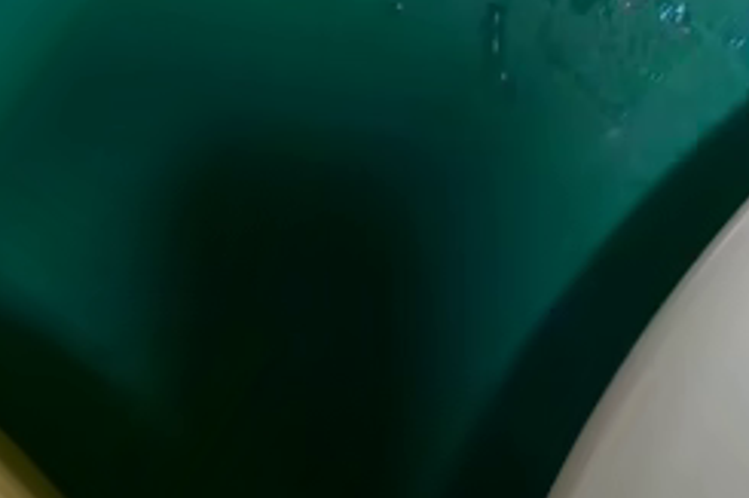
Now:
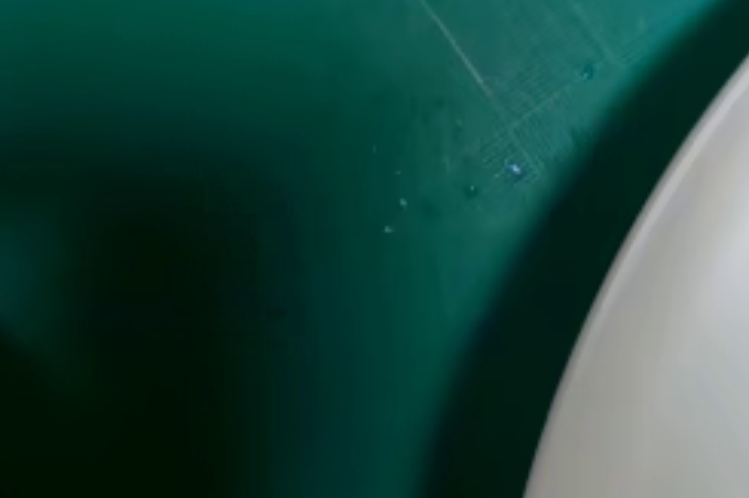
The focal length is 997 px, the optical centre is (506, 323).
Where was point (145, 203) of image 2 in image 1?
[83, 84]
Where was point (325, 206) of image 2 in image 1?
[269, 56]
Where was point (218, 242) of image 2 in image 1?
[166, 114]
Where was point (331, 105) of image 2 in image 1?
out of view
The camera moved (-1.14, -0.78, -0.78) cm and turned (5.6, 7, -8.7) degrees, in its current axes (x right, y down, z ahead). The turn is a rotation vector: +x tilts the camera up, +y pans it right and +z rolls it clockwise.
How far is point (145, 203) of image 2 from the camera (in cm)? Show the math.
Match in image 1: (83, 84)
Lens distortion: small
With the camera's turn undone = (83, 84) rotated by (-5.6, -7, 8.7) degrees = (-21, 101)
Disparity in x = -21 − 145 = -166 px
Pixels from centre = -21 − 506 = -527 px
Depth = (focal length × move right − pixels from centre × move ahead) / disparity = (997 × (-1.14) − (-527) × (-0.78)) / (-166) = (-1136.58 − 411.06) / (-166) = -1547.64 / (-166) = 9.3 cm
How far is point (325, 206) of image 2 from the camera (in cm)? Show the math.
Match in image 1: (269, 56)
Lens distortion: small
With the camera's turn undone = (269, 56) rotated by (-5.6, -7, 8.7) degrees = (180, 108)
Disparity in x = 180 − 325 = -145 px
Pixels from centre = 180 − 506 = -326 px
Depth = (focal length × move right − pixels from centre × move ahead) / disparity = (997 × (-1.14) − (-326) × (-0.78)) / (-145) = (-1136.58 − 254.28) / (-145) = -1390.86 / (-145) = 9.6 cm
